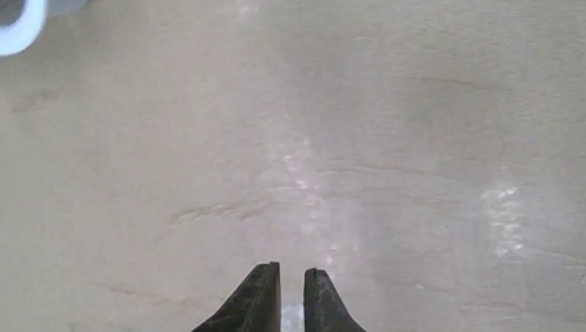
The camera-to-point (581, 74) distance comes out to 17.4 centimetres.
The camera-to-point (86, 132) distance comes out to 24.1 centimetres.
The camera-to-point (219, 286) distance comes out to 24.4 centimetres.
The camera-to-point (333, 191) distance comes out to 21.3 centimetres.
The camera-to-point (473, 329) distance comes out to 21.2 centimetres.
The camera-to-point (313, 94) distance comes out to 20.4 centimetres.
